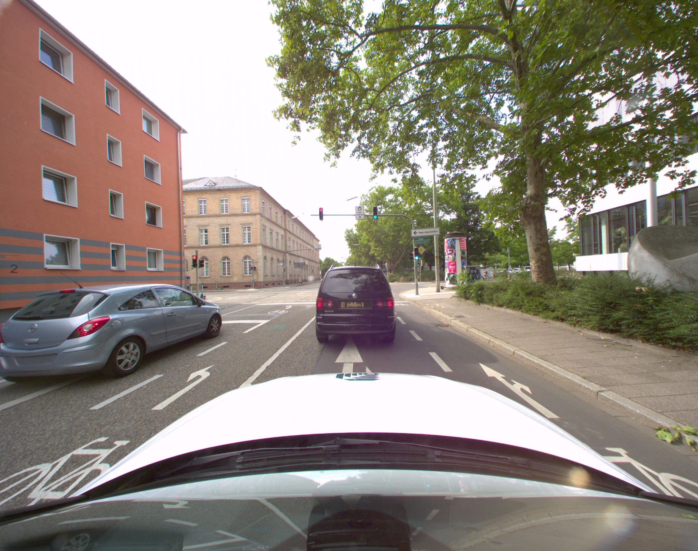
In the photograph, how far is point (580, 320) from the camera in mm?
5930

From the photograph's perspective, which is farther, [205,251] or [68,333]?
[205,251]

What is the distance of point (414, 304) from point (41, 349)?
11.8 m

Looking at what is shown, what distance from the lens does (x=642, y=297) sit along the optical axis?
4.46 m

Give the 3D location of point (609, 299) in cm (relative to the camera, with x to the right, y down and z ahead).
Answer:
(487, 48, 498)

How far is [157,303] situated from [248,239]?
39.3 m

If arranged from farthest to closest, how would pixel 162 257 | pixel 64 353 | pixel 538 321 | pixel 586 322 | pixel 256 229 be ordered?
pixel 256 229
pixel 162 257
pixel 538 321
pixel 586 322
pixel 64 353

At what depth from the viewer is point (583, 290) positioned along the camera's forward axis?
18.2 feet

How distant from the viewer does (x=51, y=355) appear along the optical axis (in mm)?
3468

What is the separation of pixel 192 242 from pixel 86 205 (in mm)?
25312

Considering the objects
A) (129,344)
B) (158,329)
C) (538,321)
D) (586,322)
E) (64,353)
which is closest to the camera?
(64,353)

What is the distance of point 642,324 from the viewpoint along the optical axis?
14.8 ft

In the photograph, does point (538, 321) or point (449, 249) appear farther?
point (449, 249)

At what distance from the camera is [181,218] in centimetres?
1870

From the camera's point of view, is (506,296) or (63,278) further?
(63,278)

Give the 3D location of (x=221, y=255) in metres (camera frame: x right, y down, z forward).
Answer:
(-18.00, -2.47, 35.54)

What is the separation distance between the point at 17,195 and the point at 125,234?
14.9 feet

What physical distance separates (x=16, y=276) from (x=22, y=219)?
211cm

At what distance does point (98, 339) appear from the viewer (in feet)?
12.1

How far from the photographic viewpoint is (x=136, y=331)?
4.25m

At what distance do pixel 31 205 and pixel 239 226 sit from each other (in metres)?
25.9

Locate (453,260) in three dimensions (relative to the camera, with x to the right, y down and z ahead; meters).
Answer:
(7.15, -0.94, 18.81)

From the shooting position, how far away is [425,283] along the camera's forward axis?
103 ft
